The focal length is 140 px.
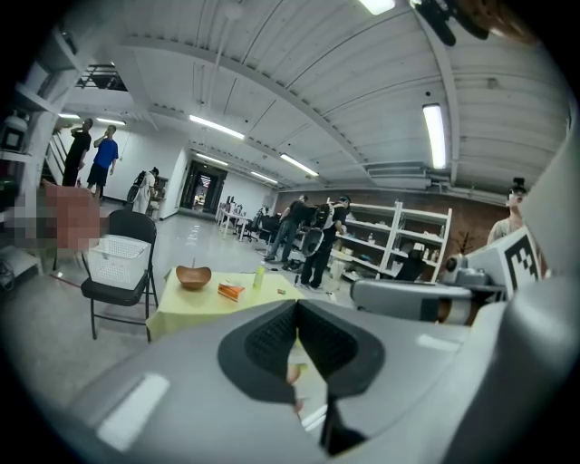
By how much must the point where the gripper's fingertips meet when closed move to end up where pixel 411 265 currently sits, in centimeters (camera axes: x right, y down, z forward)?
(163.2, 41.0, 143.0)

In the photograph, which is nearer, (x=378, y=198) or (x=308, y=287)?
(x=308, y=287)

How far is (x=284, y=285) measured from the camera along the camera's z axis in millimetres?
1175

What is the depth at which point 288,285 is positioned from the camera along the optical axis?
47.98 inches

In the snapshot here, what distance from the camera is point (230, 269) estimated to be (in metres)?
2.039

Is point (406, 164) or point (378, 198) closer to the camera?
point (406, 164)

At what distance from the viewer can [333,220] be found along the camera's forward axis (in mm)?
2067

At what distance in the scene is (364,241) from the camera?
2.850m

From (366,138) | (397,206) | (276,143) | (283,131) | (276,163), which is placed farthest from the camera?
(276,163)

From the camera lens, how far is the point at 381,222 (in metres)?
2.720

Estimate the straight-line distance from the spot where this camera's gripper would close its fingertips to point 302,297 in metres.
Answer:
1.062

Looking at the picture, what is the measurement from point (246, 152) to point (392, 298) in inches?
205.37

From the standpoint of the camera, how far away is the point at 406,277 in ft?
5.074

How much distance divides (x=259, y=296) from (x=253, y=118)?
10.570ft

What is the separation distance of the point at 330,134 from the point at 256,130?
1849 mm

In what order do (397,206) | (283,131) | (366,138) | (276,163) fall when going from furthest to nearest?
(276,163) > (283,131) > (397,206) > (366,138)

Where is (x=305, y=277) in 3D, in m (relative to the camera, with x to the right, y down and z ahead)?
(0.189, 0.768, 2.222)

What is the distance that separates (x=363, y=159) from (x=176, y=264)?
4106mm

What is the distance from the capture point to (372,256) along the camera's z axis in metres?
3.041

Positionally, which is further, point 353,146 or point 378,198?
point 378,198

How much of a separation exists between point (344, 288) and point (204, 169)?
651.2cm

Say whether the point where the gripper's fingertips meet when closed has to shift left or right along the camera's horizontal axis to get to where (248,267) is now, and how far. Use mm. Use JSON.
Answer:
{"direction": "left", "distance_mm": 826}

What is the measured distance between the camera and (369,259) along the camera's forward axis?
2.764m

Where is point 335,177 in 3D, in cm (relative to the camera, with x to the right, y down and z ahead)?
(135.8, -181.8, 423.6)

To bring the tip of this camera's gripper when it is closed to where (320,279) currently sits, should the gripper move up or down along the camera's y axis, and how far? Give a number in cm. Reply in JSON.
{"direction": "down", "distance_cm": 74.3}

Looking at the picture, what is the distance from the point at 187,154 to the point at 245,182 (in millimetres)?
2518

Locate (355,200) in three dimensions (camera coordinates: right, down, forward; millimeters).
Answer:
(1842, -948, 3872)
